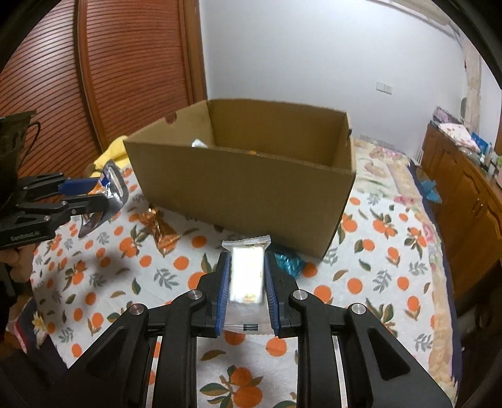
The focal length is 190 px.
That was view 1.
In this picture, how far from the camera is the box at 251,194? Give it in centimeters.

19.7 centimetres.

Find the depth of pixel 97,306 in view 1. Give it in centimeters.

16.8 centimetres.

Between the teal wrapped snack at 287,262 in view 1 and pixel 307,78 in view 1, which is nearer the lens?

The teal wrapped snack at 287,262 in view 1.

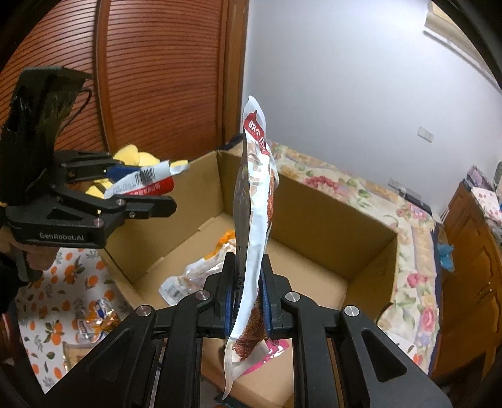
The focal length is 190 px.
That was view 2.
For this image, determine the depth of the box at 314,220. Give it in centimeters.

26.3 centimetres.

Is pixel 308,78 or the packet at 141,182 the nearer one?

The packet at 141,182.

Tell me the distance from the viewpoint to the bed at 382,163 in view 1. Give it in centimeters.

92.0 centimetres.

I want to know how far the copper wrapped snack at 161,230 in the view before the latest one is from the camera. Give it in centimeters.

25.4 centimetres.

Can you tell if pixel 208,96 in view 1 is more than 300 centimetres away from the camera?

No.

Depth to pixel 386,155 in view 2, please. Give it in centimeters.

141.8 centimetres.

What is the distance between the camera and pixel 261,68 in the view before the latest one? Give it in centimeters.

162.6 centimetres.

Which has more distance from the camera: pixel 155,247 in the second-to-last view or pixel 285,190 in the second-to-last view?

Pixel 155,247 in the second-to-last view.

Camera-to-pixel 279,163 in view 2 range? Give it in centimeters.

110.6 centimetres.

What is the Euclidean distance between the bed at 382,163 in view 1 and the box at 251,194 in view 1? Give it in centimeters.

111.3 centimetres.

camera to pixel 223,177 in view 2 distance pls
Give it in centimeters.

33.5 centimetres.

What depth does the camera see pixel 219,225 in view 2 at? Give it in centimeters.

35.2 centimetres.

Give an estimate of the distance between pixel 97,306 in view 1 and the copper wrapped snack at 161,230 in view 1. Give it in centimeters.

14.6 centimetres.

